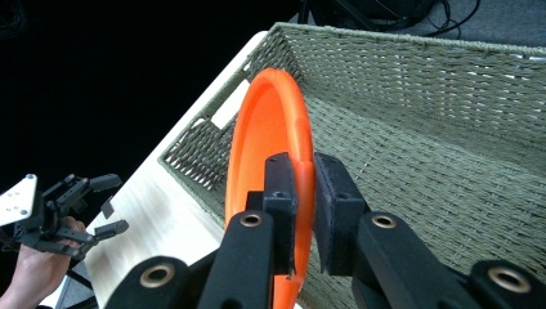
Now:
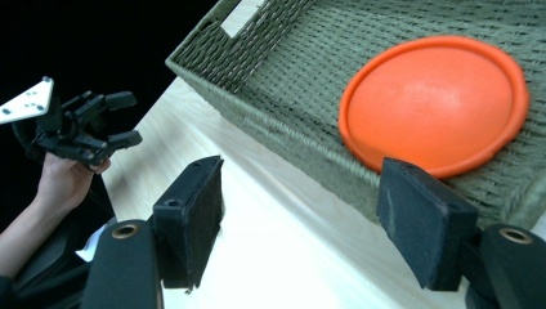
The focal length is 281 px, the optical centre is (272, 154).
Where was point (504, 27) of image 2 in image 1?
[467, 154]
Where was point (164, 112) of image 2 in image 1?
[149, 183]
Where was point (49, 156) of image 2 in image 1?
[26, 247]
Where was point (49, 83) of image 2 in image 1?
[33, 180]
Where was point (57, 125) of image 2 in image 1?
[39, 222]
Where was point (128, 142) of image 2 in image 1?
[114, 232]
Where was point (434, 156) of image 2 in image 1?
hidden
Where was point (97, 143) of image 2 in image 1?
[81, 236]
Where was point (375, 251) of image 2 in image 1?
out of view
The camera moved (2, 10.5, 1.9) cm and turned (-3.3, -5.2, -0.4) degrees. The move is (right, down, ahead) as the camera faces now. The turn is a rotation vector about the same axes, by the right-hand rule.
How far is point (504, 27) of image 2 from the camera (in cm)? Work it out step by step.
In image 1: (467, 154)
Lens distortion: small
Corrected for the turn = (467, 154) rotated by (3.3, 5.2, 0.4) degrees = (508, 139)
Shift in y = 139 - 27 = 112 px
Pixels from centre = 139 - 154 = -15 px
Depth = (focal length * move down - pixels from centre * move ahead) / shift = (281 * 10.5 - (-15) * 1.9) / 112 = (2950.5 - (-28.5)) / 112 = 2979 / 112 = 26.6 cm
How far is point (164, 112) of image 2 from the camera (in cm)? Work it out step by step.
In image 1: (149, 183)
Lens distortion: small
Corrected for the turn = (149, 183) rotated by (3.3, 5.2, 0.4) degrees = (179, 165)
Shift in y = 165 - 112 = 53 px
Pixels from centre = 165 - 154 = 11 px
Depth = (focal length * move down - pixels from centre * move ahead) / shift = (281 * 10.5 - 11 * 1.9) / 53 = (2950.5 - 20.9) / 53 = 2929.6 / 53 = 55.3 cm
